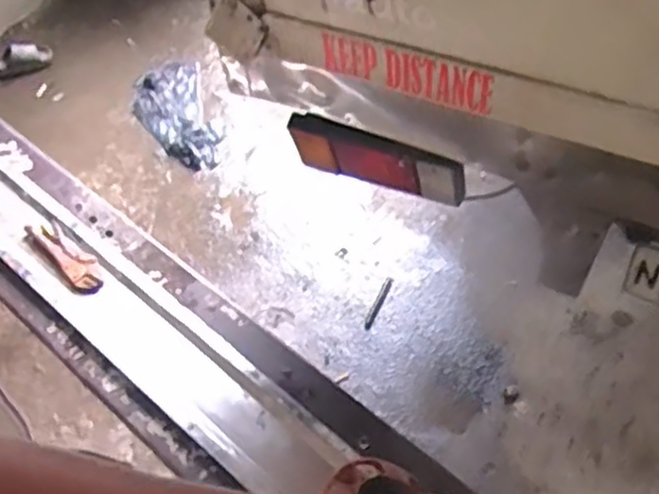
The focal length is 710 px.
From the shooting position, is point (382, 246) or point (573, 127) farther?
point (382, 246)

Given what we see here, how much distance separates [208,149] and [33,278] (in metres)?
0.955

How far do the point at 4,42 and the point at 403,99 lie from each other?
2082mm

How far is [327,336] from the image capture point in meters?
1.777

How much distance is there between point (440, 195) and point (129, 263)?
1.905 feet

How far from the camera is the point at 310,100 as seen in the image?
3.901 feet

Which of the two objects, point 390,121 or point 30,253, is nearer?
point 390,121

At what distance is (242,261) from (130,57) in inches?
47.98

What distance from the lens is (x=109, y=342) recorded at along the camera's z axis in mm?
1335

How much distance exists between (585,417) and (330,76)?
990 millimetres

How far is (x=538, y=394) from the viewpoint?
1634mm

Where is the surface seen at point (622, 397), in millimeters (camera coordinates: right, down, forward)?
(671, 344, 1594)

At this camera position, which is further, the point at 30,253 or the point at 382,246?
the point at 382,246

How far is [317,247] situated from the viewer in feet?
6.428

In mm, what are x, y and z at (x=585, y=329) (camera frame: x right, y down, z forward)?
(634, 203, 1731)

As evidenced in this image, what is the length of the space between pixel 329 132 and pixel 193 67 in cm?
153.3

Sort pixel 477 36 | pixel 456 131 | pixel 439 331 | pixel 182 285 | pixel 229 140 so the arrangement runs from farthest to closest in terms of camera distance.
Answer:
pixel 229 140 > pixel 439 331 > pixel 182 285 > pixel 456 131 > pixel 477 36

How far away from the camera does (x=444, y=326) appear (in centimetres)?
179.0

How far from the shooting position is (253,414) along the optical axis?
3.688 ft

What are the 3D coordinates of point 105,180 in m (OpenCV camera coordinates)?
(-0.656, -0.193, 2.124)

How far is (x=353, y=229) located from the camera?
199.5 cm

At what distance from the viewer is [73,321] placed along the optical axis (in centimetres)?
133.1

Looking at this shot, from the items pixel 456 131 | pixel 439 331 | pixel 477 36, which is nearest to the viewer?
pixel 477 36
